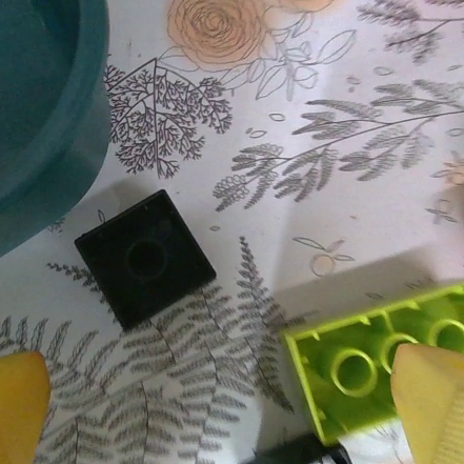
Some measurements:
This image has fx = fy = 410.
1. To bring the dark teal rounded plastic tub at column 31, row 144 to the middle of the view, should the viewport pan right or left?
left
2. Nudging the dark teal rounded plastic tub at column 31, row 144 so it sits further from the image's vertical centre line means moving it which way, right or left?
left
